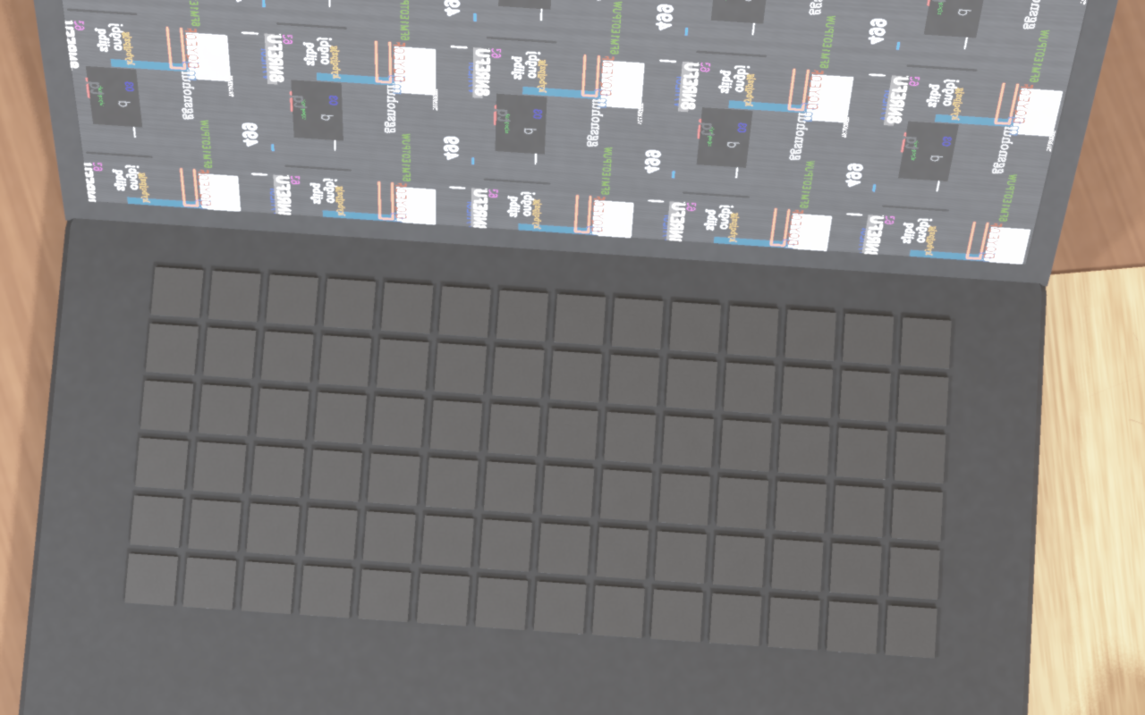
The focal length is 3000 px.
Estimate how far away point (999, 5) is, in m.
0.891
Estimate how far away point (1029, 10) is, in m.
0.892
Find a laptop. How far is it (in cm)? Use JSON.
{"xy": [550, 354], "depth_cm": 98.5}
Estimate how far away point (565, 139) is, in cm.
94.8
